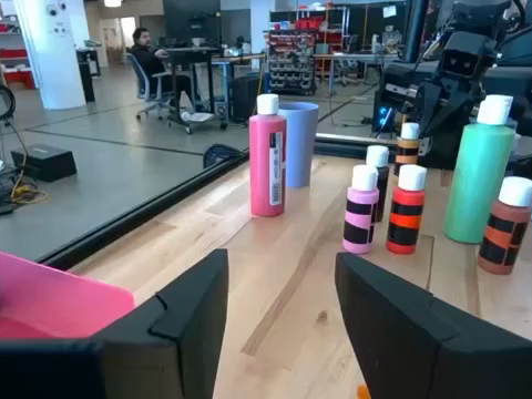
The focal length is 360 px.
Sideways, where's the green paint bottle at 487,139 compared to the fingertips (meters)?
Around 0.242 meters to the right.
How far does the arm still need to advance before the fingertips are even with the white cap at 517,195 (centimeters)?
Roughly 22.4 centimeters ahead of the tips.
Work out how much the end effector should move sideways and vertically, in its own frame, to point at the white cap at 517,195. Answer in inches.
Move 9.5 inches to the right and 2.1 inches down.
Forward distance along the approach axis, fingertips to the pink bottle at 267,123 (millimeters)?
Roughly 357 millimeters.
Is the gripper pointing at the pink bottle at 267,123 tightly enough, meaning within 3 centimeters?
yes
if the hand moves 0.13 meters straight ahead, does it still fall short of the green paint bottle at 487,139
yes
